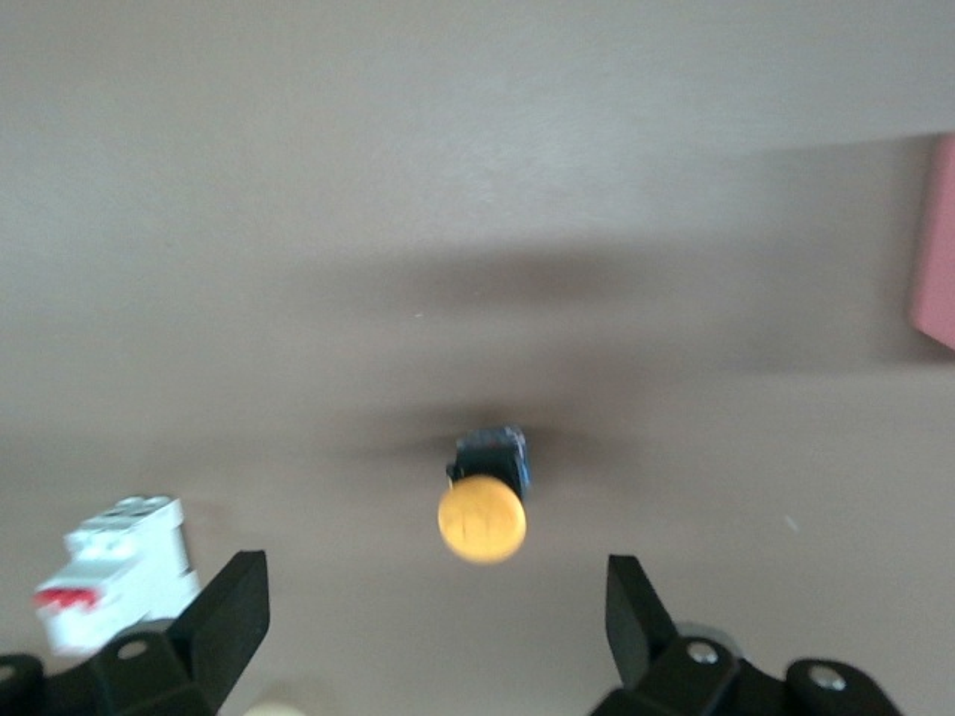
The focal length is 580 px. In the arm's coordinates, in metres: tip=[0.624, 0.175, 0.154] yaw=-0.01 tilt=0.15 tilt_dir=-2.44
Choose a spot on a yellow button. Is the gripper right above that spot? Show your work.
Yellow button: pixel (481, 516)
Where the gripper would land: (492, 403)
Error right in the image ≈ 0.001 m
Error up in the image ≈ -0.029 m
Image right, in the arm's axes = (cos(yaw), sin(yaw)) = (cos(-0.01), sin(-0.01)) = (1.000, -0.010)
Image up, in the arm's axes = (-sin(yaw), cos(yaw)) = (0.010, 1.000)
Move = error right × image right + error up × image up = 0.001 × (1.000, -0.010) + (-0.029) × (0.010, 1.000) = (0.001, -0.029) m
Target = tip + move = (0.624, 0.175) + (0.001, -0.029) = (0.625, 0.146) m
Length of the move = √(0.001² + (-0.029)²) = 0.029 m
Lined up (within 0.02 m)? 0.029 ≥ 0.02, so no
